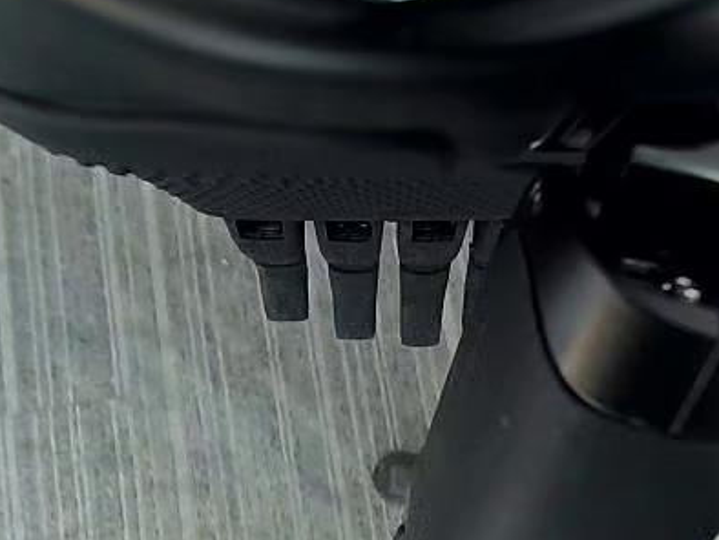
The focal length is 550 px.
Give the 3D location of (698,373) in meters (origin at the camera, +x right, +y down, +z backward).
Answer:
(0.031, 0.009, -0.047)

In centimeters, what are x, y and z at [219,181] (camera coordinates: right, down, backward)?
(-1.9, -1.2, -8.0)

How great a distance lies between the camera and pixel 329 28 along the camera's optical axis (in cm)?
4.9

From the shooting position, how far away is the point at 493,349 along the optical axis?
2.42 inches

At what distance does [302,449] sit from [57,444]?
9.77 inches

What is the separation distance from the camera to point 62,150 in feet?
0.219

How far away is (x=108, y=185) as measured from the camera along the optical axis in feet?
2.097

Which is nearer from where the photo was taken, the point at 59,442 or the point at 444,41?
the point at 444,41

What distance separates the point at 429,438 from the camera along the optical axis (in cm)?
7.9

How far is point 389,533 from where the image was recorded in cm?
54.5

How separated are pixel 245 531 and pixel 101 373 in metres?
0.224

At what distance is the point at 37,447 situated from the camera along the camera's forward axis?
1.883 ft

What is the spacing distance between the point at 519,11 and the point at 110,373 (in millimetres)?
625

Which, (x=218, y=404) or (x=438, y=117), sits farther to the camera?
(x=218, y=404)

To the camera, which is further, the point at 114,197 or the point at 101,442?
the point at 114,197

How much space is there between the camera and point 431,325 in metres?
0.168

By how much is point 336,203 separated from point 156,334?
1.850 feet
